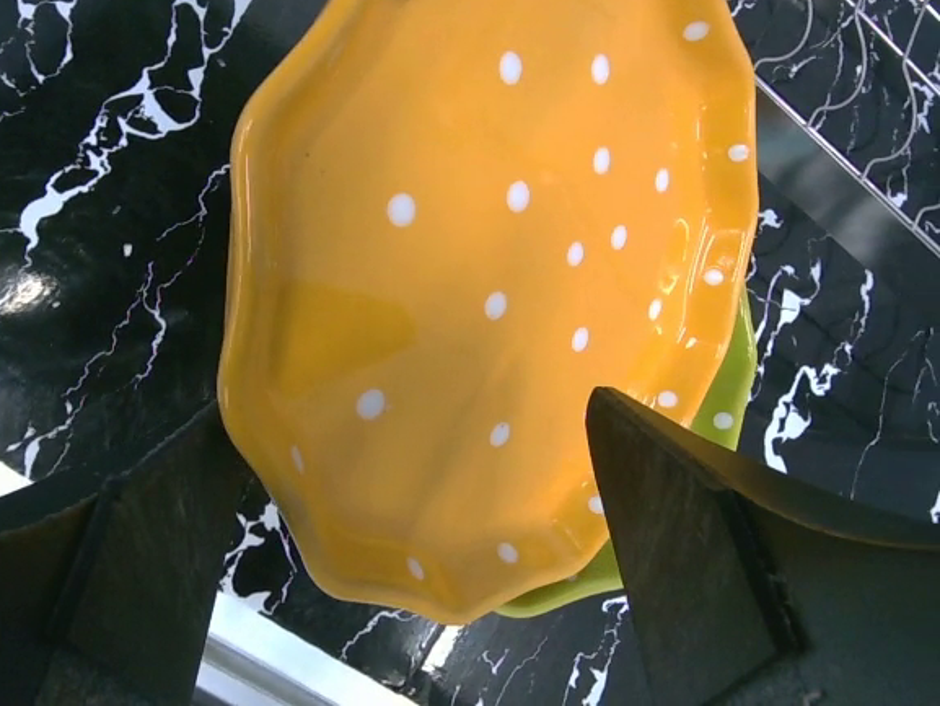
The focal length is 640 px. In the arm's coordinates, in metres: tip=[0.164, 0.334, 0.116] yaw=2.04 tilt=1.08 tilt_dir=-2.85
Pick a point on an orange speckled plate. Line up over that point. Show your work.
Orange speckled plate: at (492, 168)
Where the gripper would land: (402, 407)
Error right in the image ≈ 0.019 m
Error up in the image ≈ 0.059 m
Image right, in the arm's axes = (cos(yaw), sin(yaw)) = (cos(2.04), sin(2.04)) = (-0.452, 0.892)
Image up, in the arm's axes = (-sin(yaw), cos(yaw)) = (-0.892, -0.452)
Move = error right × image right + error up × image up = 0.019 × (-0.452, 0.892) + 0.059 × (-0.892, -0.452) = (-0.061, -0.010) m
Goal = tip + move = (0.164, 0.334) + (-0.061, -0.010) = (0.103, 0.324) m
Length of the move = √((-0.061)² + (-0.010)²) = 0.062 m
Lined up before moving (within 0.02 m)? 0.062 ≥ 0.02, so no
